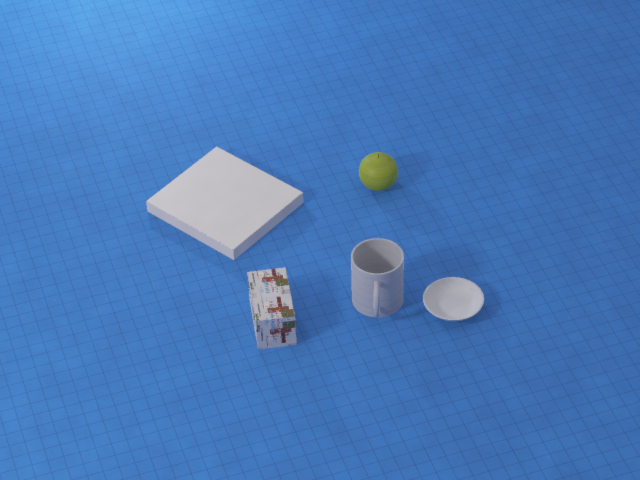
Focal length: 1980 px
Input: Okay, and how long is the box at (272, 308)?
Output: Approx. 0.14 m
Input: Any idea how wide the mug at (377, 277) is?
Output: Approx. 0.09 m
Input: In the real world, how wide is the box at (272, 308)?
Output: Approx. 0.07 m
